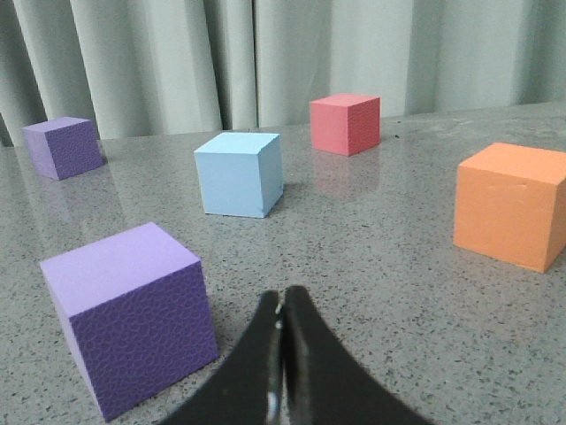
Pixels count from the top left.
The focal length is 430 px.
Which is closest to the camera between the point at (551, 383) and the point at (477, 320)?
The point at (551, 383)
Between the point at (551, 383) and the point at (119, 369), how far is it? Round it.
Approx. 20 centimetres
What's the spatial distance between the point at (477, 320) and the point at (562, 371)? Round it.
Approx. 5 centimetres
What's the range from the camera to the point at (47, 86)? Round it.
Approx. 68 centimetres
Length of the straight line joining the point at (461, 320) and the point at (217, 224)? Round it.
Approx. 21 centimetres
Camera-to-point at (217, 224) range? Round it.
Approx. 38 centimetres
